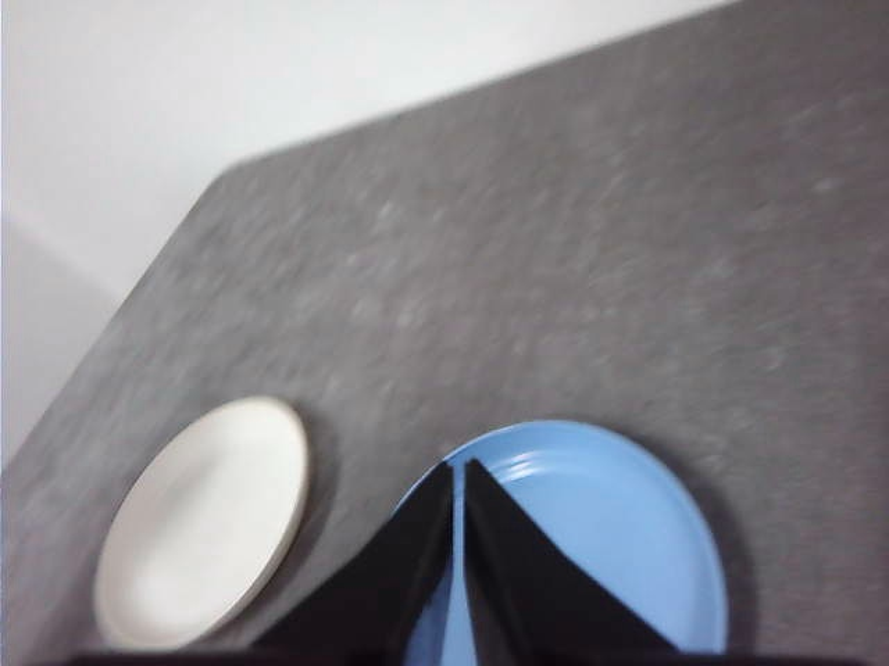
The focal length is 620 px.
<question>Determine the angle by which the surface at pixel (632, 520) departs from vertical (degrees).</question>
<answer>82 degrees</answer>
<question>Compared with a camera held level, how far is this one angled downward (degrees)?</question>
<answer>41 degrees</answer>
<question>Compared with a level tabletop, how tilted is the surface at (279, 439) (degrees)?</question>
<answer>24 degrees</answer>
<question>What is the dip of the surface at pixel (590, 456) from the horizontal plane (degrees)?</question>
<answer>43 degrees</answer>
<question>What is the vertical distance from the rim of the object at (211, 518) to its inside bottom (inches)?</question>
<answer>0.8 inches</answer>
